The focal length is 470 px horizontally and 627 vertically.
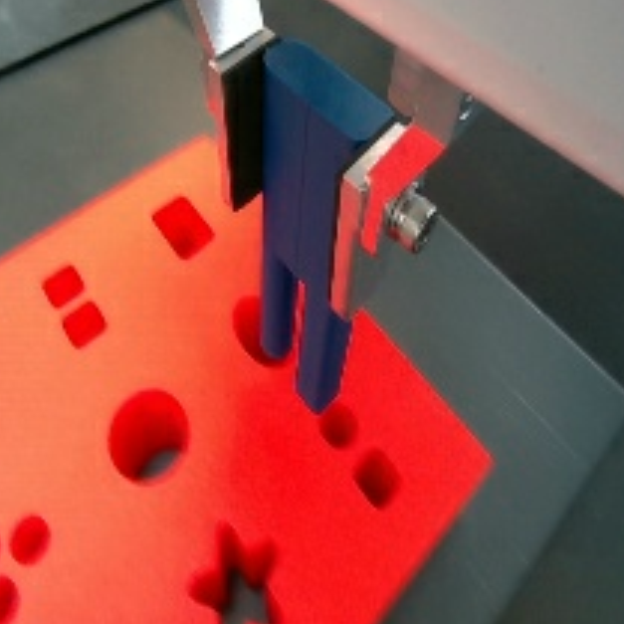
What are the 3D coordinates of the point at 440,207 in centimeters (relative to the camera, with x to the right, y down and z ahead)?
(9.8, -6.0, 36.4)

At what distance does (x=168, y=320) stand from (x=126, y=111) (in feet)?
0.74

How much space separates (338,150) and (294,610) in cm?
13.4

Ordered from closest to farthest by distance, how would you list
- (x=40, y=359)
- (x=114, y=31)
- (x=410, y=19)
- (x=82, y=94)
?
1. (x=410, y=19)
2. (x=40, y=359)
3. (x=82, y=94)
4. (x=114, y=31)

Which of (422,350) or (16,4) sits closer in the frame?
(422,350)

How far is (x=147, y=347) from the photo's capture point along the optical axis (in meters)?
0.23

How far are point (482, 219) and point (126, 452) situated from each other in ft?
0.87

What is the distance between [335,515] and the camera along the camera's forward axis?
20.1 centimetres

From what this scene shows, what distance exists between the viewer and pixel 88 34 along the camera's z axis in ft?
1.46

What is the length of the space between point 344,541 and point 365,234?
0.12m

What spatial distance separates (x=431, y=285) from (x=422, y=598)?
0.16 metres

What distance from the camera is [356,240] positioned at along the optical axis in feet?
0.40

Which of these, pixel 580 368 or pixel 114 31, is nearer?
pixel 580 368

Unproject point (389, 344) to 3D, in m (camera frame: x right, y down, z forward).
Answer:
(0.040, 0.013, 0.244)

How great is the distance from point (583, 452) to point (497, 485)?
0.190ft

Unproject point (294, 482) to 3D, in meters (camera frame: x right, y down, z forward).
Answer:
(-0.008, 0.057, 0.206)

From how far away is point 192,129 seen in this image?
1.282 feet

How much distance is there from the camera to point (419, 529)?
0.20 m

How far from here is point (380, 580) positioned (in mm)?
190

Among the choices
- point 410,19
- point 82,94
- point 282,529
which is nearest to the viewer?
point 410,19

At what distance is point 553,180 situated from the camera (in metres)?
0.30

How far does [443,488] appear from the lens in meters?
0.21

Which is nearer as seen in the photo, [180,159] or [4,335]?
[4,335]
